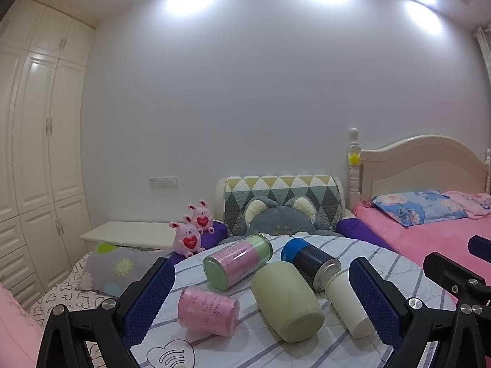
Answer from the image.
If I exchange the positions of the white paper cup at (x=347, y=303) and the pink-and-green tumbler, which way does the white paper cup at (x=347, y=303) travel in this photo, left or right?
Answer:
left
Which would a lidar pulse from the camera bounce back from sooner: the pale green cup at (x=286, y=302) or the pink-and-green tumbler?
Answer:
the pale green cup
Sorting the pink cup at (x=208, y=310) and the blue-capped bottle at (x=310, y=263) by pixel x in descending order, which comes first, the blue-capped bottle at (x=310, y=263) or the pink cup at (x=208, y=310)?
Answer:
the blue-capped bottle
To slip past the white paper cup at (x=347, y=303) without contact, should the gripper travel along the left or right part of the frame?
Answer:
left
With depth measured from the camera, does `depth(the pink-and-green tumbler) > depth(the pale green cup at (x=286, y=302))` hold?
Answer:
yes
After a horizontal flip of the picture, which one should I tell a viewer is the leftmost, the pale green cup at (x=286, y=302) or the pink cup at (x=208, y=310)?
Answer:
the pale green cup
